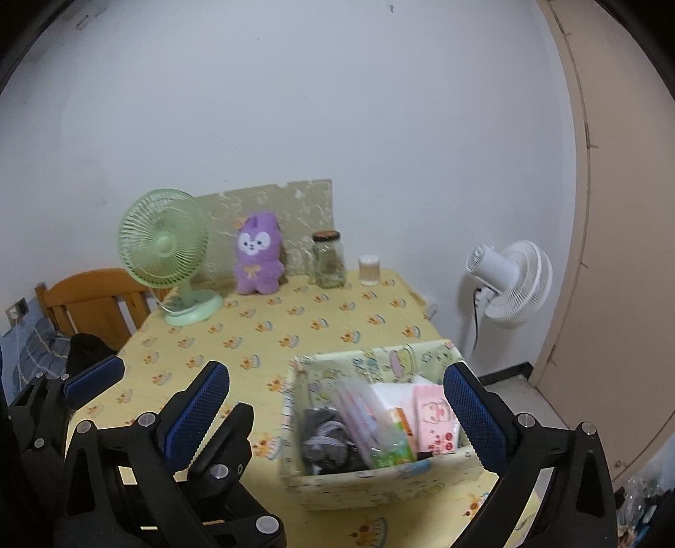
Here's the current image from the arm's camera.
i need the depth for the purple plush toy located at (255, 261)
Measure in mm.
642 mm.
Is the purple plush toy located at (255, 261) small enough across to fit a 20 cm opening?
Yes.
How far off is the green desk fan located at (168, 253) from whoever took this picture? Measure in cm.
44.1 cm.
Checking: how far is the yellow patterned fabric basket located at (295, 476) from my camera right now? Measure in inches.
6.2 in.
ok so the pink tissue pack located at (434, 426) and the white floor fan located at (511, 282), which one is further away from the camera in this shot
The white floor fan.
